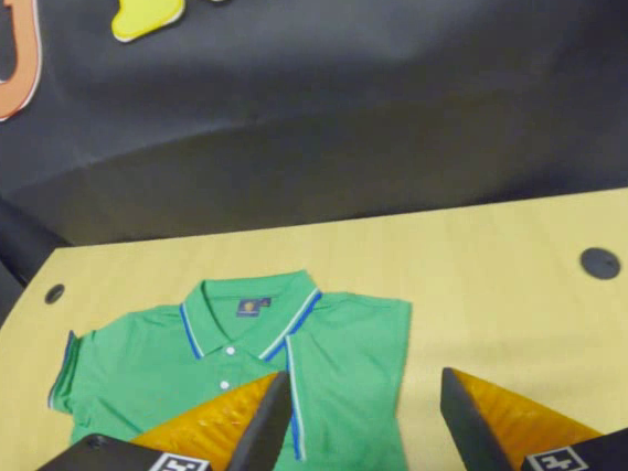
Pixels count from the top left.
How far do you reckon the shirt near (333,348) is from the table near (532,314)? 205 mm.
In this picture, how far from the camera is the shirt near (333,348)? 337 mm.
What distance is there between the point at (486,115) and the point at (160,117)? 400 mm.
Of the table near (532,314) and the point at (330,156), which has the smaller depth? The table near (532,314).
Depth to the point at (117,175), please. 478 mm.
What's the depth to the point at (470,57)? 301 mm.
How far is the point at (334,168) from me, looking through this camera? 435 mm.
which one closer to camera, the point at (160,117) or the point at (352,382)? The point at (352,382).
